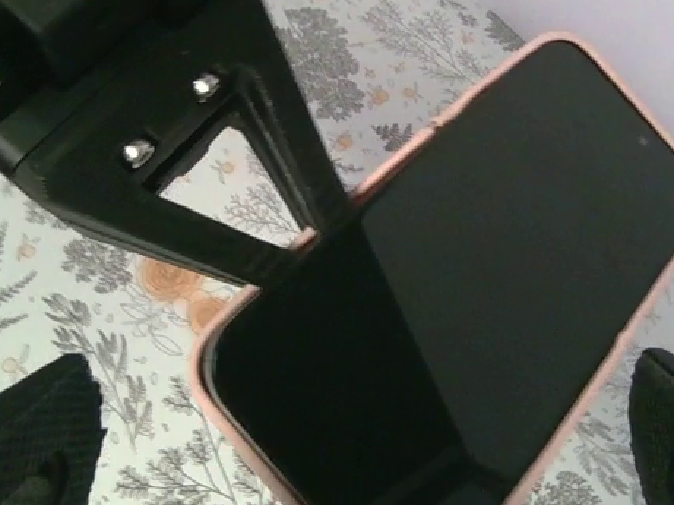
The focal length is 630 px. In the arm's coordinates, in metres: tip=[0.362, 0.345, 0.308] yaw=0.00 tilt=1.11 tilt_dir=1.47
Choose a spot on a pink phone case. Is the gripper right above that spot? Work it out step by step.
Pink phone case: at (211, 406)
Going straight down, the gripper lands at: (329, 459)
Offset right in the image: about -0.025 m
Offset up in the image: about 0.008 m
Image right, in the arm's axes = (cos(yaw), sin(yaw)) = (cos(0.00), sin(0.00)) = (1.000, 0.000)
Image up, in the arm's axes = (-sin(yaw), cos(yaw)) = (0.000, 1.000)
Move = offset right * image right + offset up * image up = -0.025 * (1.000, 0.000) + 0.008 * (0.000, 1.000) = (-0.025, 0.008) m
New position = tip + move = (0.362, 0.345) + (-0.025, 0.008) = (0.337, 0.353) m
Distance to move = sqrt((-0.025)^2 + 0.008^2) = 0.026 m
Lined up (within 0.02 m)? 0.026 >= 0.02, so no
